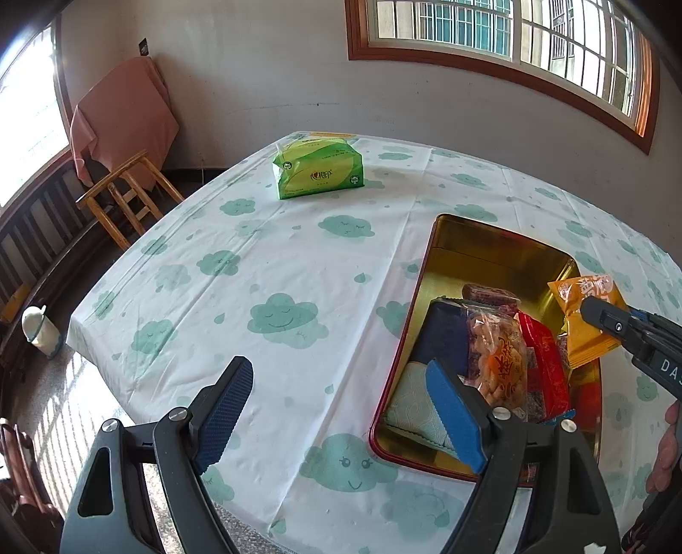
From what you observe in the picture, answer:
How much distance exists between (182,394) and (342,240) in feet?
0.789

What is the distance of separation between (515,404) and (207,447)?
0.165m

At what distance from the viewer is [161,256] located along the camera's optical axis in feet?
1.058

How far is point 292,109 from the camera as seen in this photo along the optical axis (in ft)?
4.090

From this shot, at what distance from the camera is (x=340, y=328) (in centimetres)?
23.0

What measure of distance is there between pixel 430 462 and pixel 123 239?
3.558 feet

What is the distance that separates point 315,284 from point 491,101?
45.79 inches

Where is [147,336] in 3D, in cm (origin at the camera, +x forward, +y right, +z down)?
(22.9, -21.5, 6.3)

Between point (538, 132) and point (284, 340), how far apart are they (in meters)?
1.287

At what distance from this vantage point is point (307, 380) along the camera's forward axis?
7.78 inches

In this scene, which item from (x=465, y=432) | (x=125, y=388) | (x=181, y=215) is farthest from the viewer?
(x=181, y=215)

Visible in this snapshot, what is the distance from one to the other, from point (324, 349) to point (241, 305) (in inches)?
3.93

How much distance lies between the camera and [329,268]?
0.282 metres

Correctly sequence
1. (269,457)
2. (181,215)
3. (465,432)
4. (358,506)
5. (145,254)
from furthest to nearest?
(181,215) → (145,254) → (269,457) → (358,506) → (465,432)

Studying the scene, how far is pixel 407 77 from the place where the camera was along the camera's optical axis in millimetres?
908

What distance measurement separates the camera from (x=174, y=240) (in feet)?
1.129

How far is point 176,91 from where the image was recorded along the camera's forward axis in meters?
1.363

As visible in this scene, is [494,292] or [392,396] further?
[494,292]

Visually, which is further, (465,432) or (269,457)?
(269,457)

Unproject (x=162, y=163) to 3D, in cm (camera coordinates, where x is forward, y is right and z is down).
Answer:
(156.7, -138.5, -90.7)

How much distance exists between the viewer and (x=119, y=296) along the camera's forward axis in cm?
27.3

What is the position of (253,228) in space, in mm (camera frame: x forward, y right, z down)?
(342, -119, -67)

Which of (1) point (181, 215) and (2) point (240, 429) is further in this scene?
(1) point (181, 215)
